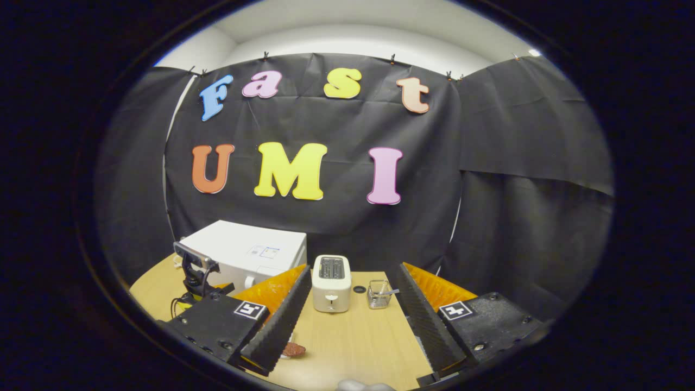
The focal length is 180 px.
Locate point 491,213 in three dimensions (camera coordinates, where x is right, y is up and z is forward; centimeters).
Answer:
(62.9, -6.6, 57.9)

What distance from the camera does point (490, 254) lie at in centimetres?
55.0

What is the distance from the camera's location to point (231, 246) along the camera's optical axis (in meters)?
0.454

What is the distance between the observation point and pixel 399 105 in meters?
0.777

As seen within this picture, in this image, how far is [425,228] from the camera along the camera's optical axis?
2.857 feet

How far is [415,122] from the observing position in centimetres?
78.8

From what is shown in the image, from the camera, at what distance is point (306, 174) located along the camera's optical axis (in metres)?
0.828

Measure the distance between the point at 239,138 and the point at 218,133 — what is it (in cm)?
17.7

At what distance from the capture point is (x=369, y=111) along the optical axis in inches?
30.91

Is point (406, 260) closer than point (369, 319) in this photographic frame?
No

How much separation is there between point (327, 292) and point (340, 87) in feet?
3.464

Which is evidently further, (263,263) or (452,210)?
(452,210)

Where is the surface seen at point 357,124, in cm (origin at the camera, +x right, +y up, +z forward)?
(3.9, 43.4, 80.1)

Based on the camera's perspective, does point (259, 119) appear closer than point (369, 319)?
No

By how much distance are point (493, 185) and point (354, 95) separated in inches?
33.35

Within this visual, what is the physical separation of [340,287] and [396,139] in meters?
0.775

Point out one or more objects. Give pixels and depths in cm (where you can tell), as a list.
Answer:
- small wire basket [378,294]
- food [295,349]
- microwave [244,252]: 43.7 cm
- white toaster [331,282]: 49.1 cm

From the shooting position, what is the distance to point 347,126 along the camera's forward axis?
80.5 centimetres
